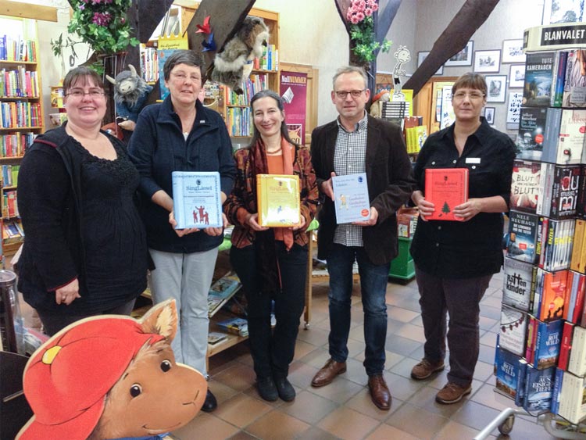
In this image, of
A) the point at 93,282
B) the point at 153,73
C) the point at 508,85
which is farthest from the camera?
the point at 508,85

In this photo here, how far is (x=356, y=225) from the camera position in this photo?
8.16 ft

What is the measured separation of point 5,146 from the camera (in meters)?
5.80

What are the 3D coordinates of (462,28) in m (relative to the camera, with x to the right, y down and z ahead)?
(1.57, -1.77, 4.62)

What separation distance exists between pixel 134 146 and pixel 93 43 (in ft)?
2.53

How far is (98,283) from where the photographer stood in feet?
5.70

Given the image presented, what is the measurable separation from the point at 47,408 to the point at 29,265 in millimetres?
695

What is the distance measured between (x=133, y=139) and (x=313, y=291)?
258 cm

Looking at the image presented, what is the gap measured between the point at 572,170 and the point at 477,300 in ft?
2.90

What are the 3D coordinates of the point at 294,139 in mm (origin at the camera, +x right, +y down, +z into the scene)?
(11, -435, 2705)

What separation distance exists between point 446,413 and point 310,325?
4.32 ft

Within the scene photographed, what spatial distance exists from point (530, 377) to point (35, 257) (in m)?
1.83

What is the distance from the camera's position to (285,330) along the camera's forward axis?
8.38ft

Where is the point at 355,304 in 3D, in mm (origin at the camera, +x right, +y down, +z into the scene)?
(511, 685, 4066)

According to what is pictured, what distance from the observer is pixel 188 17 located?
17.8 ft

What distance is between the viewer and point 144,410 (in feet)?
3.94

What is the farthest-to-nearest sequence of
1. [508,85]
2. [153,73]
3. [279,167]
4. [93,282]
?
[508,85] → [153,73] → [279,167] → [93,282]

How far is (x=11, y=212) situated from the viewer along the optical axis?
5.97 metres

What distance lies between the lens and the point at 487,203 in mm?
2287

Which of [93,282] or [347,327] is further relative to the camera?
[347,327]

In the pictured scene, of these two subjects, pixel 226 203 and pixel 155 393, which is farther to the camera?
pixel 226 203

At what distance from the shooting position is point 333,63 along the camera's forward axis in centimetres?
736

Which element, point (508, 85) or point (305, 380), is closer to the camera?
point (305, 380)
